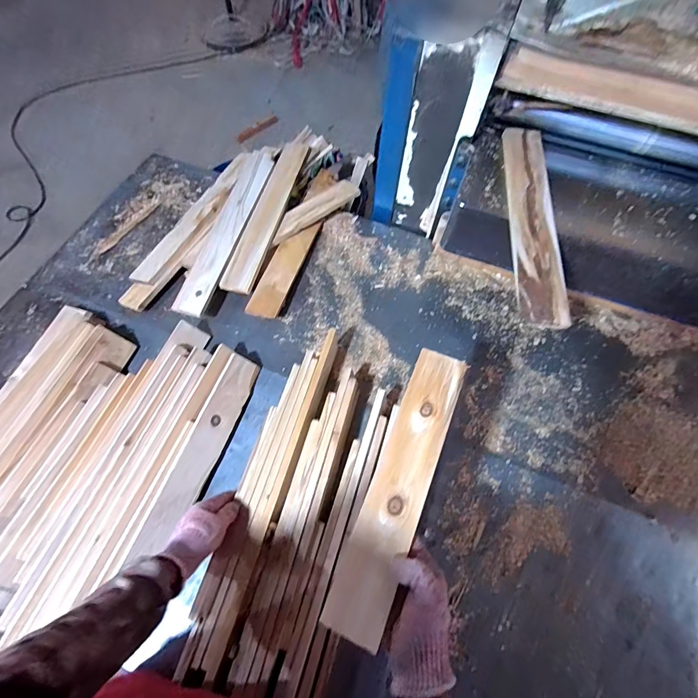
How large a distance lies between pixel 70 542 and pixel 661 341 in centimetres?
120.6

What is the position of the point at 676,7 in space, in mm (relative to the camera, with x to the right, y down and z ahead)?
(455, -473, 514)

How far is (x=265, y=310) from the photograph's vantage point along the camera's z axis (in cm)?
80.9

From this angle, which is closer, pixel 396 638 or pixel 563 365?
pixel 396 638

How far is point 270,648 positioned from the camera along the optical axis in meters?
0.520

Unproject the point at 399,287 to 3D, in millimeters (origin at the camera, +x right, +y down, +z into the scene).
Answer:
(120, -145, 878)

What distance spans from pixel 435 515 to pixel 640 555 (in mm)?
357

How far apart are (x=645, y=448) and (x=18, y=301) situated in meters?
1.356

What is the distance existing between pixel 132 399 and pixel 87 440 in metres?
0.097

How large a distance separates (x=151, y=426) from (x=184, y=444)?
7.0cm

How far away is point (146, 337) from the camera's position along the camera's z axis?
80.5cm

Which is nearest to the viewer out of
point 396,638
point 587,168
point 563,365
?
point 396,638

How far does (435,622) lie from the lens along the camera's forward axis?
14.95 inches

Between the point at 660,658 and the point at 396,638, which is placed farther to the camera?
the point at 660,658

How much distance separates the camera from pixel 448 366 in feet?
1.716

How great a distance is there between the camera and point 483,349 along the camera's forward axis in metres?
0.809

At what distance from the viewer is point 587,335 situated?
32.90 inches

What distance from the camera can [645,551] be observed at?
645mm

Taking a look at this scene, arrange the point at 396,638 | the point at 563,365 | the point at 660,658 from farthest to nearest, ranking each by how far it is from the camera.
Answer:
the point at 563,365 > the point at 660,658 > the point at 396,638

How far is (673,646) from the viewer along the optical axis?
586 millimetres

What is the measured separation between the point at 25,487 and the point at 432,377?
2.255ft

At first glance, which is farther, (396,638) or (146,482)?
(146,482)

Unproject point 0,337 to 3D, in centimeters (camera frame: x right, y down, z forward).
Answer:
(-74.0, -2.5, 78.8)
